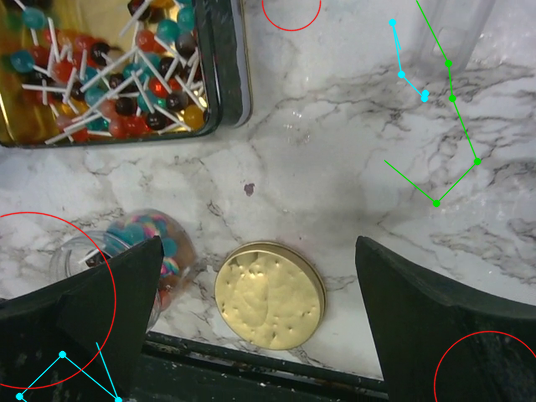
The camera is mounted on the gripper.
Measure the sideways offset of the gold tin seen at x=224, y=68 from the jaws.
0.7 inches left
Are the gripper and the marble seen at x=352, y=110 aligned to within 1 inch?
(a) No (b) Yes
(a)
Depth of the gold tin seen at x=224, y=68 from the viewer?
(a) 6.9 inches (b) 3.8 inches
(a)
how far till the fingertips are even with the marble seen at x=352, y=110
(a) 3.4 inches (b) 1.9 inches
(a)
